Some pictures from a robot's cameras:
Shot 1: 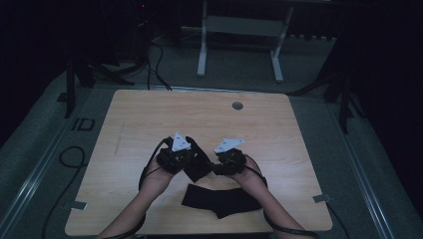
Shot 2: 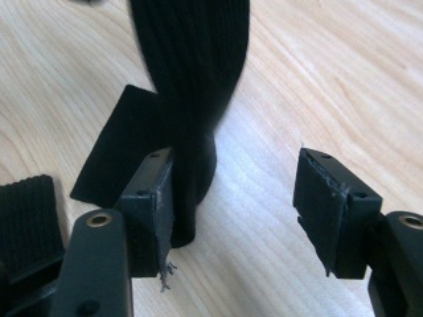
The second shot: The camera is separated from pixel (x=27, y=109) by 185mm.
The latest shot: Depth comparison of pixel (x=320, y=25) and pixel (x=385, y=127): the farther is pixel (x=320, y=25).
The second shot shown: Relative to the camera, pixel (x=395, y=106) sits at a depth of 209mm.
